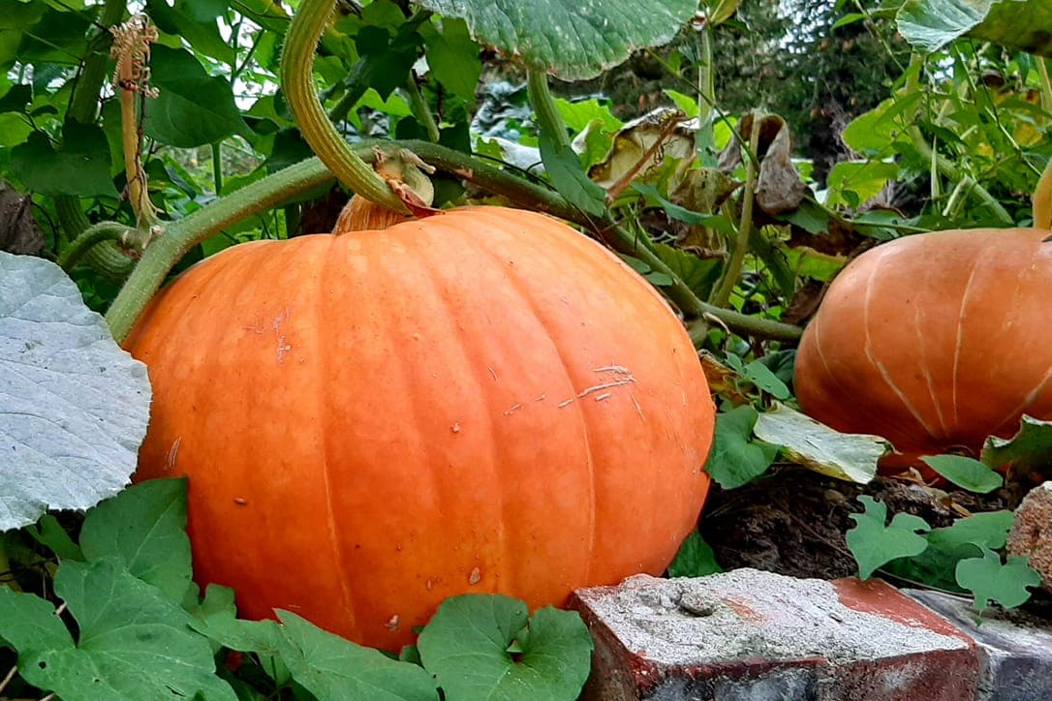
the weathered brick near x=772, y=662 camera range: 81.3 cm
closer one (the point at x=761, y=531, the large orange pumpkin near x=423, y=416): the large orange pumpkin near x=423, y=416
the point at x=315, y=551 distance from viewpoint: 87.8 cm
Euclidean distance the large orange pumpkin near x=423, y=416 to the point at x=761, y=531: 34.2 cm
estimated depth of the large gray-green leaf near x=540, y=2: 88.4 cm
